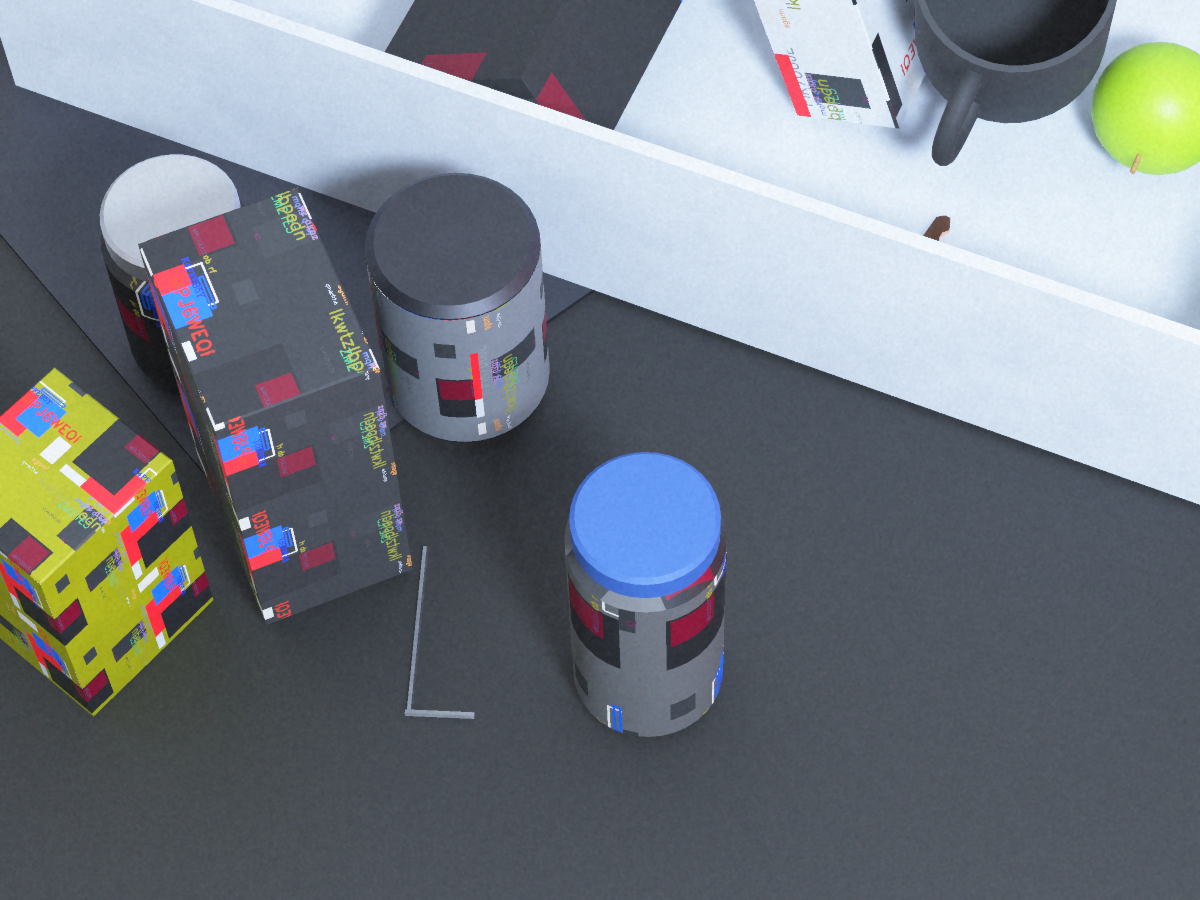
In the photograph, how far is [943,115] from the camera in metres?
1.297

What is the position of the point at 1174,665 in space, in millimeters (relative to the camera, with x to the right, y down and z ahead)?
(244, 92, 1274)

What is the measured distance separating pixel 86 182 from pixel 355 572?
258 mm

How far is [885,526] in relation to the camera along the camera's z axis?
131.1 cm

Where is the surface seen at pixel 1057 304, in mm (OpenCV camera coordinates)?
(188, -60, 1228)

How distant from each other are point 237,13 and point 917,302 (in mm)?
321

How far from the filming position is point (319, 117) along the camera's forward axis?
1.347 metres

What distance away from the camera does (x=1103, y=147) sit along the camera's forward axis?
140.2 cm

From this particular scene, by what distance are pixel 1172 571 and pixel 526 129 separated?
338mm

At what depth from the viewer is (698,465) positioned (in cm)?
132.8

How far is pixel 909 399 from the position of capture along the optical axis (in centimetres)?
133.7

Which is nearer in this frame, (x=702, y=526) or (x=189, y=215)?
(x=702, y=526)

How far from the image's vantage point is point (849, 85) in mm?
1378

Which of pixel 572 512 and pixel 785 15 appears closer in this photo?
pixel 572 512

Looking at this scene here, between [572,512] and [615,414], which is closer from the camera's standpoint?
[572,512]

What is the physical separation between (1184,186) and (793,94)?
7.34 inches

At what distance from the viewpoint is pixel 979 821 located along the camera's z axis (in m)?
1.241
